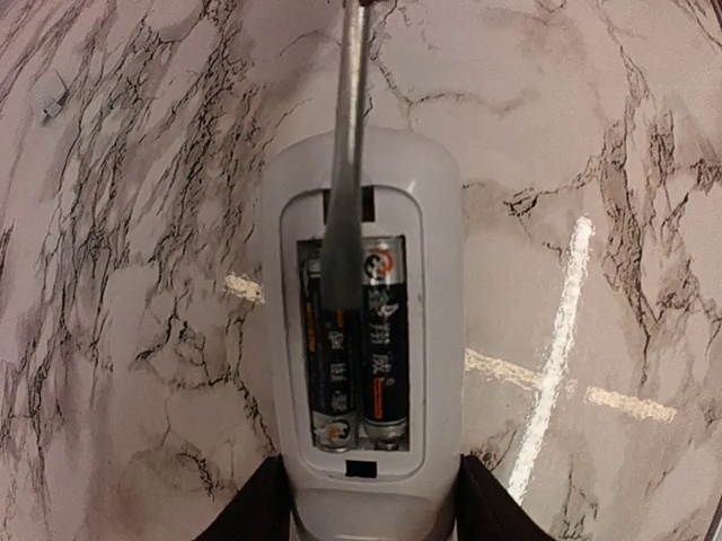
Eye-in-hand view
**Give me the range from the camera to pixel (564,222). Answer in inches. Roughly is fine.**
about 5 inches

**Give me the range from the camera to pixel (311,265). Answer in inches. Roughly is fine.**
about 3 inches

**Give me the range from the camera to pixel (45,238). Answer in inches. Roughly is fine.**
about 6 inches

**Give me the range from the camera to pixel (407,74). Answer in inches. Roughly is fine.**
about 6 inches

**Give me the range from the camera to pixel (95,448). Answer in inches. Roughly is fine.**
about 5 inches

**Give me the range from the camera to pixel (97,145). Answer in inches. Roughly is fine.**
about 6 inches

